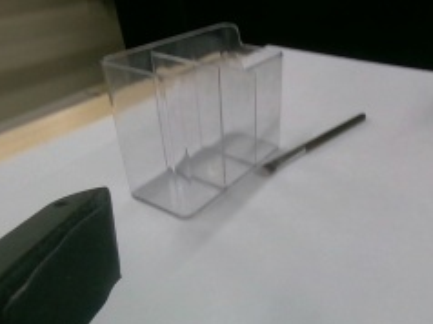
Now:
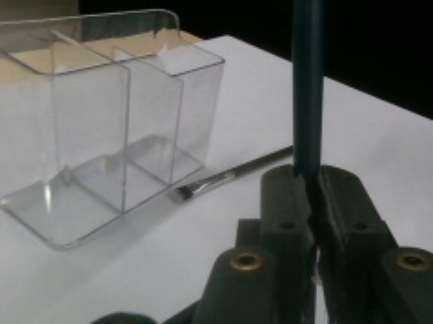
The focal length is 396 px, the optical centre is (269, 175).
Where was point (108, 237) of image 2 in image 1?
[219, 207]
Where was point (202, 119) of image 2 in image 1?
[272, 105]
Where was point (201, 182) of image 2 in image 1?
[280, 159]
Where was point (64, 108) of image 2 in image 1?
[180, 102]
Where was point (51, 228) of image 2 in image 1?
[179, 202]
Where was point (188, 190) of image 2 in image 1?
[272, 165]
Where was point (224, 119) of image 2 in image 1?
[285, 110]
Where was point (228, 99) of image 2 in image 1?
[284, 95]
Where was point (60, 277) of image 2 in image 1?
[193, 237]
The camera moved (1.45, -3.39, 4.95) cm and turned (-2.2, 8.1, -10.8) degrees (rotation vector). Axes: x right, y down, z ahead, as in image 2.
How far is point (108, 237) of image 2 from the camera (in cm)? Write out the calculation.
Same point in image 1: (219, 207)
Lens distortion: small
With the camera's turn undone = (219, 207) rotated by (2.2, -8.1, 10.8) degrees = (157, 177)
Parallax in y = 177 - 237 = -60 px
Pixels from centre = 177 - 175 = 2 px
Depth = (focal length * move down - pixels from centre * move ahead) / parallax = (396 * (-3.39) - 2 * 4.95) / (-60) = (-1342.44 - 9.9) / (-60) = -1352.34 / (-60) = 22.5 cm
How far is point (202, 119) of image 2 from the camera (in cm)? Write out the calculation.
Same point in image 1: (272, 105)
Lens distortion: small
With the camera's turn undone = (272, 105) rotated by (2.2, -8.1, 10.8) degrees = (231, 85)
Parallax in y = 85 - 119 = -34 px
Pixels from centre = 85 - 175 = -90 px
Depth = (focal length * move down - pixels from centre * move ahead) / parallax = (396 * (-3.39) - (-90) * 4.95) / (-34) = (-1342.44 - (-445.5)) / (-34) = -896.94 / (-34) = 26.4 cm
